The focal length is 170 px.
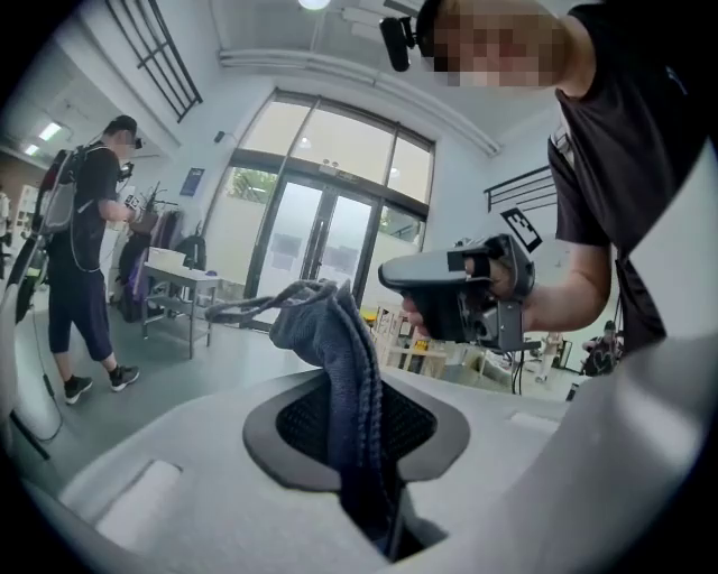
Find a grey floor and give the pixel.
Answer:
[168,369]

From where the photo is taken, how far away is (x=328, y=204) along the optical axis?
8.059ft

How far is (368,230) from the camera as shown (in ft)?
8.612

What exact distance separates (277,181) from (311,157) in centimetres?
71.1

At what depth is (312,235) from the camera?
2422mm

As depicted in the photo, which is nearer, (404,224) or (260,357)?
(260,357)

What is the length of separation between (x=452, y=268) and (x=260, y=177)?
3104 millimetres

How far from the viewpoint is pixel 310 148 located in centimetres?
233.9

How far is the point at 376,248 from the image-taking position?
8.889 ft

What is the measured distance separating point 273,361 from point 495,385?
123.08 inches

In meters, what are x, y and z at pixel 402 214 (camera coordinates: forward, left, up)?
(2.811, -0.824, 1.248)

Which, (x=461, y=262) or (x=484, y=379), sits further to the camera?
(x=484, y=379)

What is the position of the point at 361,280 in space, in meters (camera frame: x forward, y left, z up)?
(2.619, -0.097, 0.067)

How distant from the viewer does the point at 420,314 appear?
0.174 metres

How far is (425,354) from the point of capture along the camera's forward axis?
1.310 metres

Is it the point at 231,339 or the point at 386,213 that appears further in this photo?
the point at 386,213

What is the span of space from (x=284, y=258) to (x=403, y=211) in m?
2.142

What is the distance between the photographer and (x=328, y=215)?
2467 millimetres
